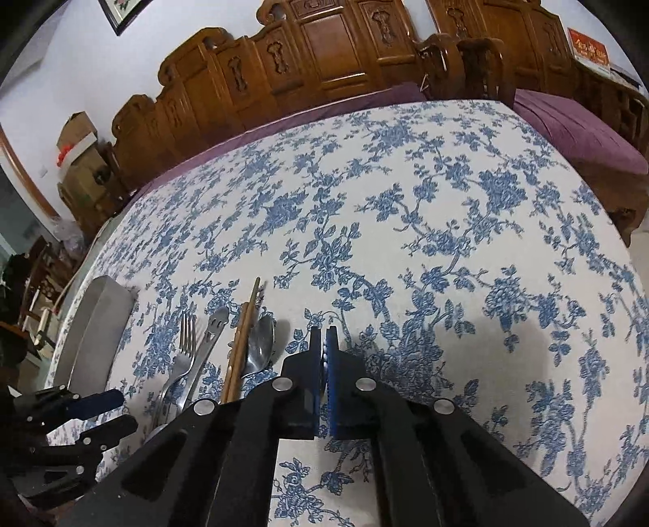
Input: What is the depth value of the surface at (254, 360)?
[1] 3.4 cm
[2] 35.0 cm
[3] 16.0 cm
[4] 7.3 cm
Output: 3
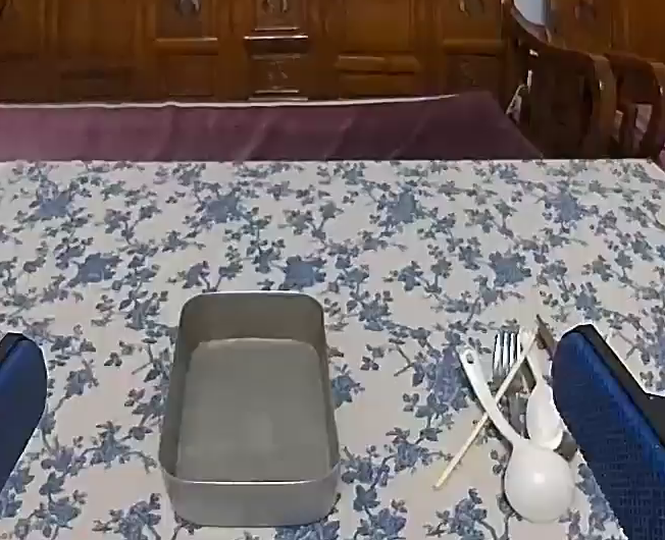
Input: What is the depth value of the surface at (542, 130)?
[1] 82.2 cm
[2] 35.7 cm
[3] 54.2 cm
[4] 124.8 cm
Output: 4
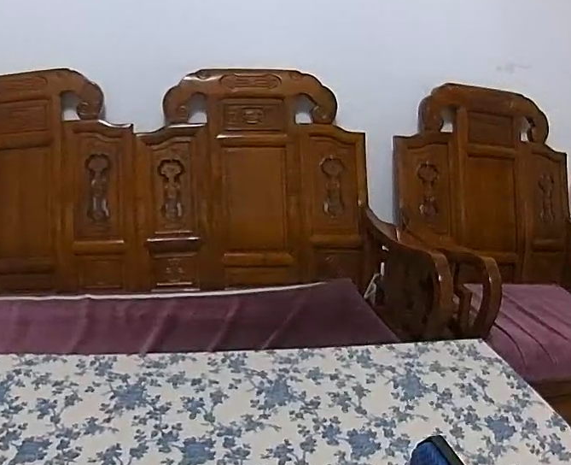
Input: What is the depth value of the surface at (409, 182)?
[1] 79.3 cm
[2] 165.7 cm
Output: 2
